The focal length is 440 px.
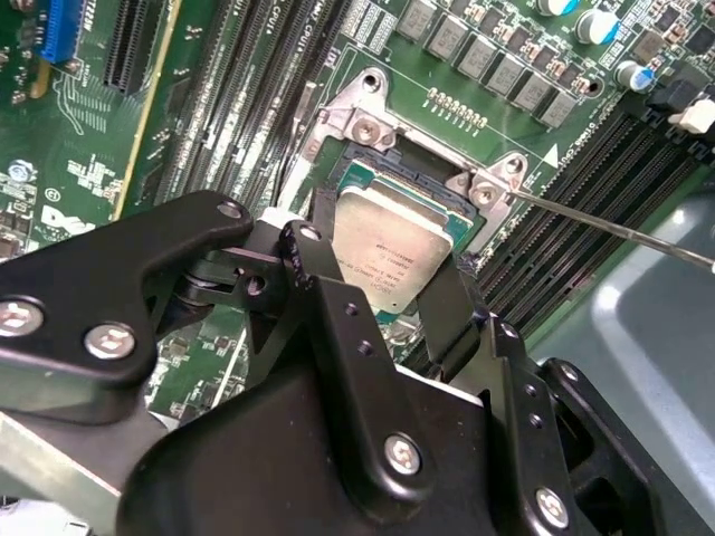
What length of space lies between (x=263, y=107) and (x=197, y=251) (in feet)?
0.22

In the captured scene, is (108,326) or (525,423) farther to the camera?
(525,423)

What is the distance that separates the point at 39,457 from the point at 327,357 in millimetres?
41

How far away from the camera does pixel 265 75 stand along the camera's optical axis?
134 mm

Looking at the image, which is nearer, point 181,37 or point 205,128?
point 181,37

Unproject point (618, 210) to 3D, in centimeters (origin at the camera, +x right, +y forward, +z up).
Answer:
(9.4, 15.8, 2.0)

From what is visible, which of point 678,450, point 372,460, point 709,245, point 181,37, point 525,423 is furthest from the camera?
point 709,245

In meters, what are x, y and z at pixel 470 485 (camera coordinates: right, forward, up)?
(0.019, 0.073, -0.036)

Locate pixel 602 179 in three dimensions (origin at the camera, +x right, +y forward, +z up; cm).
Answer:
(8.5, 15.1, 3.0)

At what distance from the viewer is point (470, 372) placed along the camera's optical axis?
112mm

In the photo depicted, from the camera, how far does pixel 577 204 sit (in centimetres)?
15.7

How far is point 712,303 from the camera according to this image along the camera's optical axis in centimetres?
14.2

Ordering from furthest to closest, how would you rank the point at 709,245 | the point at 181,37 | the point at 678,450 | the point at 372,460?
the point at 709,245
the point at 678,450
the point at 181,37
the point at 372,460

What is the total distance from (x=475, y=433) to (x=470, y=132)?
9.8 centimetres

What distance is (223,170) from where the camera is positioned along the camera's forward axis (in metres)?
0.15

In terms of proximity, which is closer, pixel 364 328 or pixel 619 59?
pixel 364 328

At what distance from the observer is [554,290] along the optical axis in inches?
7.02

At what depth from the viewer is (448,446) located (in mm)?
78

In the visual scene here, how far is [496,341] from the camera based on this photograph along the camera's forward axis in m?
0.11

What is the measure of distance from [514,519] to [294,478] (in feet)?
0.11

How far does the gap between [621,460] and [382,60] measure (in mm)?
121

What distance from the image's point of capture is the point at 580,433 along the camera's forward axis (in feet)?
0.33

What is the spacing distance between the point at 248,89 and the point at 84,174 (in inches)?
2.67
